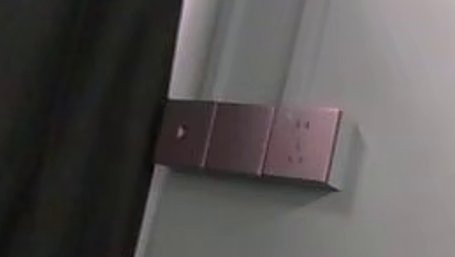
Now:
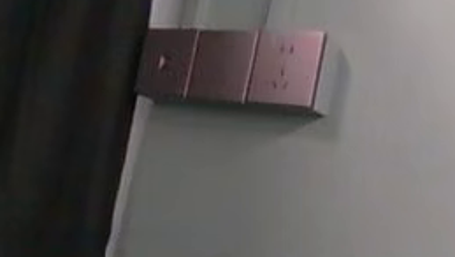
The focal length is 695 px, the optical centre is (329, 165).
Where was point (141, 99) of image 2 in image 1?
[158, 168]
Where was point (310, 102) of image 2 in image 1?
[324, 177]
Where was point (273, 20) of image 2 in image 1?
[289, 93]
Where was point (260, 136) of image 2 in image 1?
[276, 208]
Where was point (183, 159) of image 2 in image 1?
[199, 228]
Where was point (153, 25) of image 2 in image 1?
[172, 96]
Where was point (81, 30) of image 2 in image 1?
[103, 102]
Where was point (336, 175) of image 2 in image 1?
[350, 249]
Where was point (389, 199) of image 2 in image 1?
out of view
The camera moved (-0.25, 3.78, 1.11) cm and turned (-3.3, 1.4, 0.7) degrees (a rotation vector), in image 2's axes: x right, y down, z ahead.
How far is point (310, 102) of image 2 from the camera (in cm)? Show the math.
Match in image 1: (324, 177)
Lens distortion: small
Corrected for the turn = (324, 177) rotated by (3.3, -1.4, -0.7) degrees = (307, 137)
Disparity in y = 137 - 102 = 35 px
Pixels from centre = 137 - 165 = -28 px
Depth = (focal length × move down - pixels from centre × move ahead) / disparity = (695 × 3.78 - (-28) × 1.11) / 35 = (2627.1 - (-31.08)) / 35 = 2658.18 / 35 = 75.9 cm
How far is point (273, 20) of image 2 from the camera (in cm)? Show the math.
Match in image 1: (289, 93)
Lens distortion: small
Corrected for the turn = (289, 93) rotated by (3.3, -1.4, -0.7) degrees = (270, 53)
Disparity in y = 53 - 20 = 33 px
Pixels from centre = 53 - 165 = -112 px
Depth = (focal length × move down - pixels from centre × move ahead) / disparity = (695 × 3.78 - (-112) × 1.11) / 33 = (2627.1 - (-124.32)) / 33 = 2751.42 / 33 = 83.4 cm
